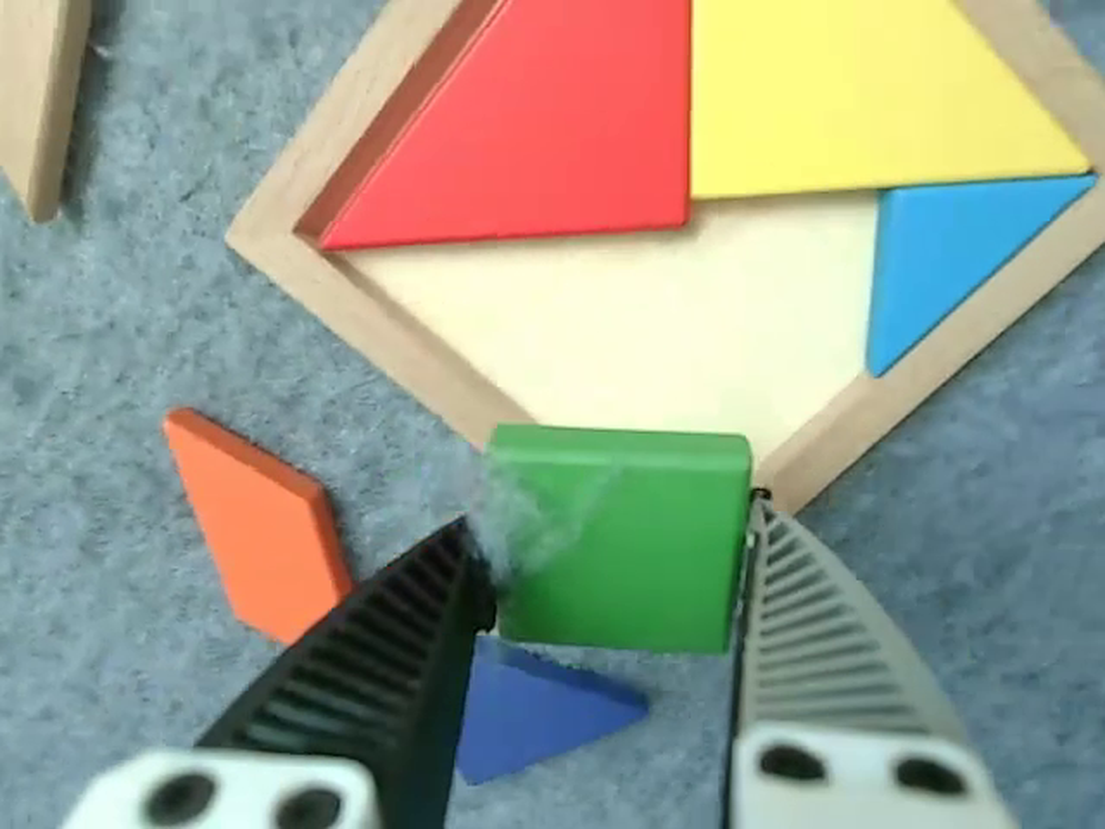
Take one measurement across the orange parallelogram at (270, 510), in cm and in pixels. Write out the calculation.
Physical size ≈ 2.8 cm
Opposite edges: (204, 537), (324, 489)
Size in pixels = sqrt((324 - 204)^2 + (537 - 489)^2) = 129 px
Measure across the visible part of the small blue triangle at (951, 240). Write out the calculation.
Physical size ≈ 2.2 cm
Opposite edges: (905, 189), (986, 279)
Size in pixels = sqrt((986 - 905)^2 + (279 - 189)^2) = 121 px
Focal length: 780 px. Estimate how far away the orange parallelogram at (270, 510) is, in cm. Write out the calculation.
Depth = focal length * physical size / size in pixels = 780 * 2.8 / 129 = 16.9 cm
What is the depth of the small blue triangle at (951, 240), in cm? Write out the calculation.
Depth = focal length * physical size / size in pixels = 780 * 2.2 / 121 = 14.2 cm
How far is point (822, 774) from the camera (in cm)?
7.4
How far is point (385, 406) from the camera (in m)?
0.16
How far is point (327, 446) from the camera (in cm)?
16.8
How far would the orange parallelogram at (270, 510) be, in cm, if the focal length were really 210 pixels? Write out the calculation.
Depth = focal length * physical size / size in pixels = 210 * 2.8 / 129 = 4.6 cm
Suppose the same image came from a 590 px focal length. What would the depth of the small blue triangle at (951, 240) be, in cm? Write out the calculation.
Depth = focal length * physical size / size in pixels = 590 * 2.2 / 121 = 10.7 cm
